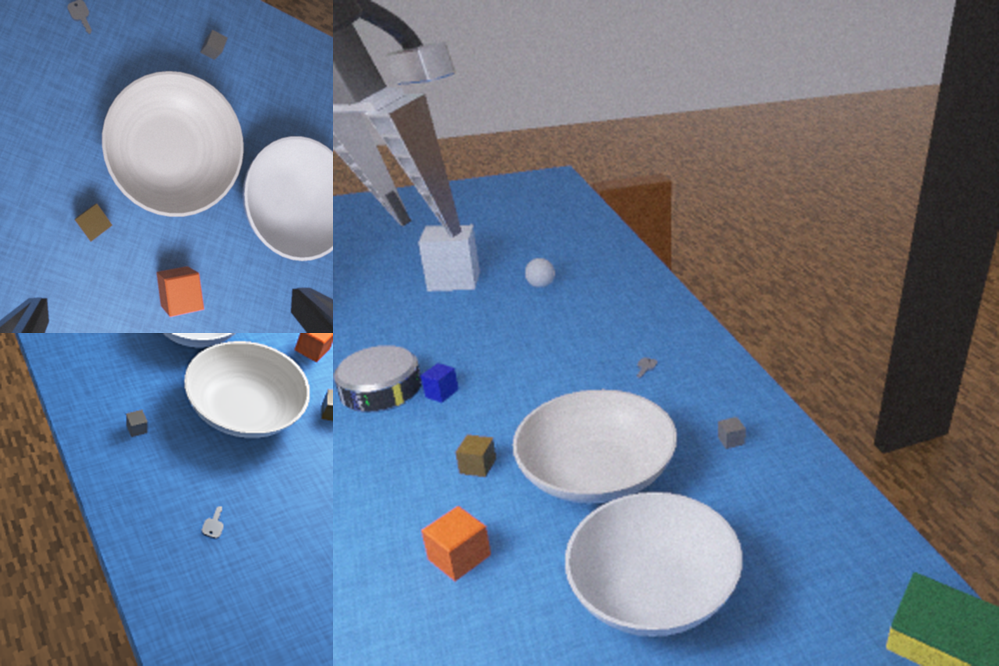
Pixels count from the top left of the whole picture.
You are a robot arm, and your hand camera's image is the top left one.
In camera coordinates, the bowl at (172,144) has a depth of 36.5 cm.
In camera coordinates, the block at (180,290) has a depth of 31.7 cm.
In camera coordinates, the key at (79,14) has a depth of 35.2 cm.
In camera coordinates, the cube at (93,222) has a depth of 30.9 cm.
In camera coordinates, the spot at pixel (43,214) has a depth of 32.2 cm.
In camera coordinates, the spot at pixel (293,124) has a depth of 41.7 cm.
